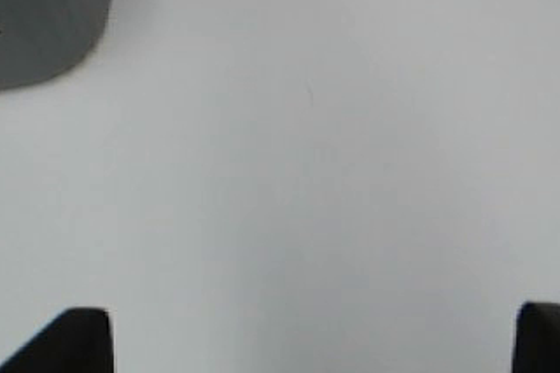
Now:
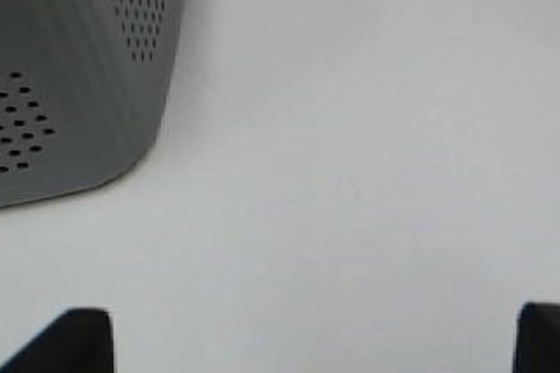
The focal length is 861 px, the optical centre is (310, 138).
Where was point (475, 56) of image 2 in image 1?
out of view
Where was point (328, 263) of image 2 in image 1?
[284, 176]
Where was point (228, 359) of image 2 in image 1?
[186, 271]
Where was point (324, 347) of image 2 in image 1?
[280, 262]
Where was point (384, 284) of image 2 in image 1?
[339, 200]
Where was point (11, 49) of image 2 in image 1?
out of view
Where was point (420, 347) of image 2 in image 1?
[372, 265]
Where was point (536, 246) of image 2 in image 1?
[487, 167]
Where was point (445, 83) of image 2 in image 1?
out of view
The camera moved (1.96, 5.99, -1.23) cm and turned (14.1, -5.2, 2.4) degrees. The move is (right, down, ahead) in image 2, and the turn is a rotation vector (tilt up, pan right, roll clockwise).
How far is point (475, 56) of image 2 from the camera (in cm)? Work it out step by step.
Same point in image 1: out of view, so can't triangulate
Estimated depth ≈ 49.5 cm
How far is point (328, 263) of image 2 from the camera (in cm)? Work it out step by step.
Same point in image 1: (284, 176)
Lens distortion: small
Corrected for the turn = (284, 176) rotated by (-14.1, 5.2, -2.4) degrees = (369, 395)
Disparity in y = 395 − 263 = 132 px
Pixels from centre = 395 − 138 = 257 px
Depth = (focal length × move down − pixels from centre × move ahead) ÷ disparity = (861 × 5.99 − 257 × (-1.23)) ÷ 132 = (5157.39 − (-316.11)) ÷ 132 = 5473.5 ÷ 132 = 41.5 cm
